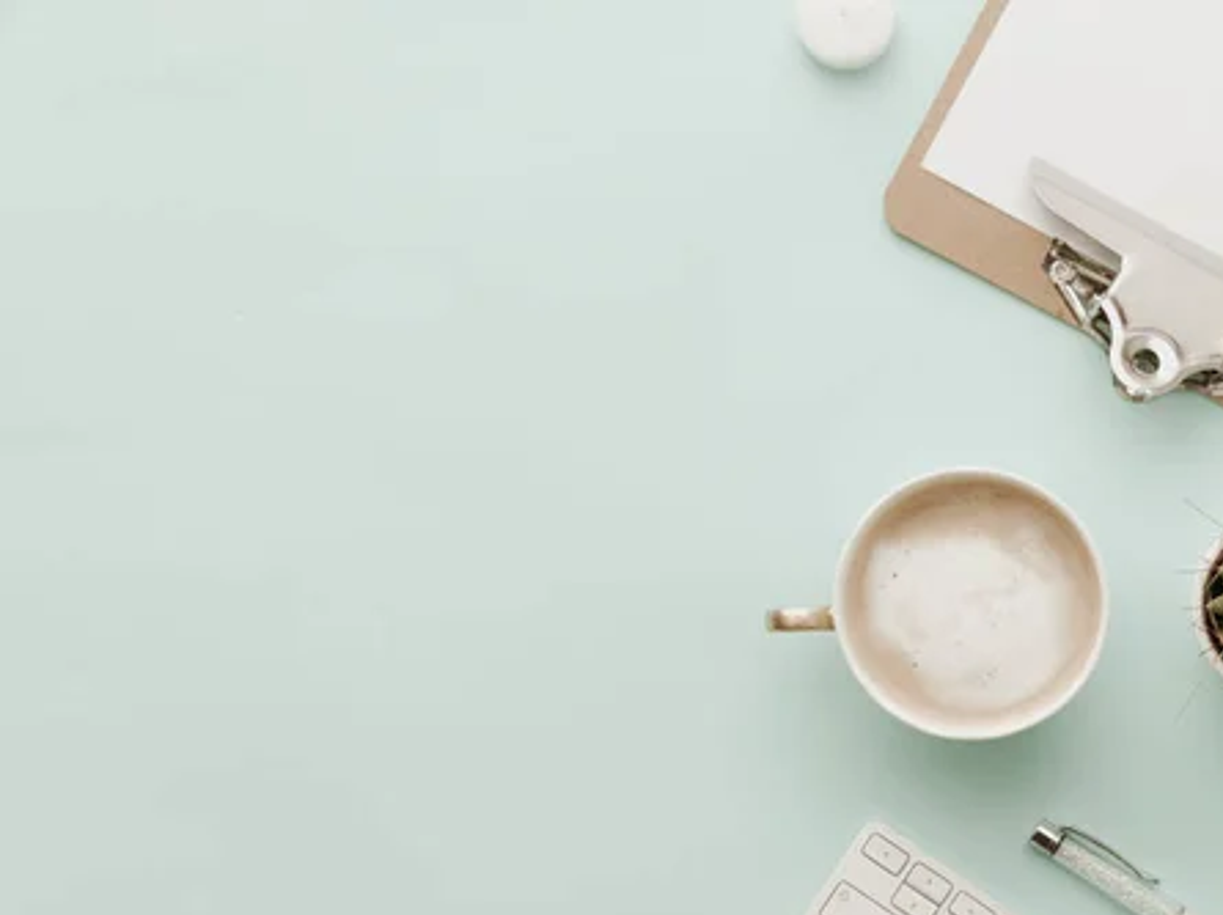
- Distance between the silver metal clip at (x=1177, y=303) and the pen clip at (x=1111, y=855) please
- 7.6 in.
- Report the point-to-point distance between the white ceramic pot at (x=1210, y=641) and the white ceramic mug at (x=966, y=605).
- 3.3 in.
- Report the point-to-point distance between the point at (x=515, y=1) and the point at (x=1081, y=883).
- 14.6 in.
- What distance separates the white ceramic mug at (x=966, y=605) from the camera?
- 39.7 in.
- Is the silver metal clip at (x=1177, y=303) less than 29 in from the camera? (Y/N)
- N.
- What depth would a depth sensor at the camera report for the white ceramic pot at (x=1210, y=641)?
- 39.5 in.
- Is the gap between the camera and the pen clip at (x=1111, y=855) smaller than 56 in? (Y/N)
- Y.
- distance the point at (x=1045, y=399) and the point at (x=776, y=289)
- 4.0 in.
